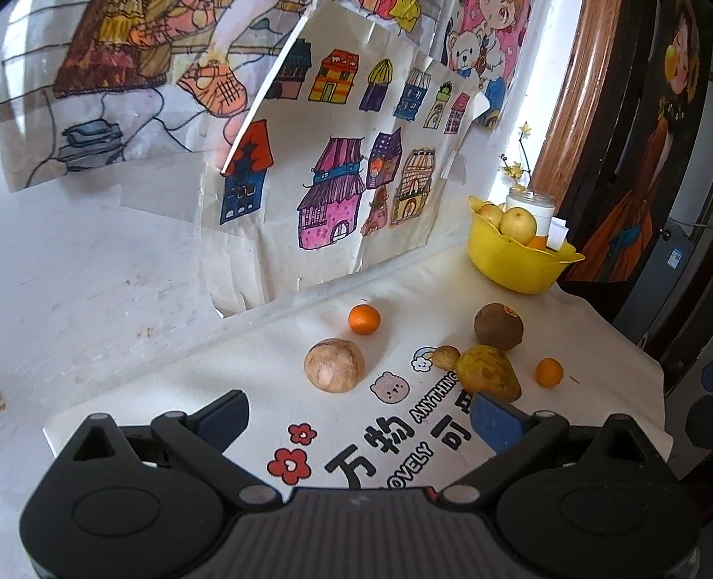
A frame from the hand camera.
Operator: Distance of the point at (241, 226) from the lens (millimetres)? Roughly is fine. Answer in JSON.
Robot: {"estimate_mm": 267}
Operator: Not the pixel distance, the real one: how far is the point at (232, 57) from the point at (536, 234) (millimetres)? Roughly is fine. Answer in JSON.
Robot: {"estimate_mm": 477}
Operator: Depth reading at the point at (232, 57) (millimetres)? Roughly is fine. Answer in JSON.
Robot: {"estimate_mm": 179}
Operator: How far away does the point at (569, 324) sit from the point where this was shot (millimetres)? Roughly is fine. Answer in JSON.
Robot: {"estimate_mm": 499}
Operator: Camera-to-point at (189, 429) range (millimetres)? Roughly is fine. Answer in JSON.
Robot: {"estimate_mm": 91}
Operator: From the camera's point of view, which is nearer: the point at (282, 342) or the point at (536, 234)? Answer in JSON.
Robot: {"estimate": "point at (282, 342)"}
